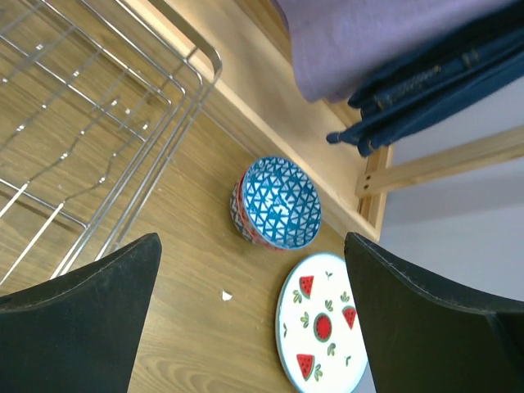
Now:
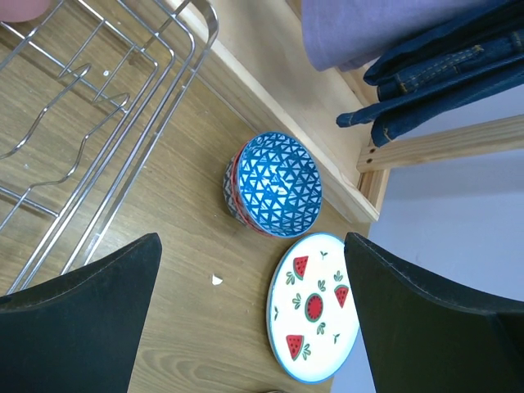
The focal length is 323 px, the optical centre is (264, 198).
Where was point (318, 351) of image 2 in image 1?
[329, 373]
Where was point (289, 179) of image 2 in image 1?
[290, 200]
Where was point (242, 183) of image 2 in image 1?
[247, 204]
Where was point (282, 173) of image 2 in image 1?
[283, 195]
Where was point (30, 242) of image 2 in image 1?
[60, 253]
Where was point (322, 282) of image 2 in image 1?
[329, 302]
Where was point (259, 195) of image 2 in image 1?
[264, 215]
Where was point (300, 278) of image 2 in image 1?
[307, 297]
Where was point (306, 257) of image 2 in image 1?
[312, 277]
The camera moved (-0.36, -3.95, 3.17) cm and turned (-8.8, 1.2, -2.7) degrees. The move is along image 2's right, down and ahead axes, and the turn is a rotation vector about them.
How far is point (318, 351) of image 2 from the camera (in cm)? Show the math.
Match in image 1: (329, 373)
Lens distortion: small
With the camera's turn undone = (329, 373) rotated by (8.8, -1.2, 2.7) degrees = (311, 315)
Disparity in y = 315 - 351 = -36 px
Pixels from centre = 315 - 198 = 117 px
Depth = (focal length * move down - pixels from centre * move ahead) / disparity = (323 * (-3.95) - 117 * 3.17) / (-36) = (-1275.85 - 370.89) / (-36) = -1646.74 / (-36) = 45.7 cm
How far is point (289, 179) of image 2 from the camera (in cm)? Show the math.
Match in image 1: (290, 200)
Lens distortion: small
With the camera's turn undone = (290, 200) rotated by (8.8, -1.2, 2.7) degrees = (284, 151)
Disparity in y = 151 - 179 = -28 px
Pixels from centre = 151 - 198 = -47 px
Depth = (focal length * move down - pixels from centre * move ahead) / disparity = (323 * (-3.95) - (-47) * 3.17) / (-28) = (-1275.85 - (-148.99)) / (-28) = -1126.86 / (-28) = 40.2 cm
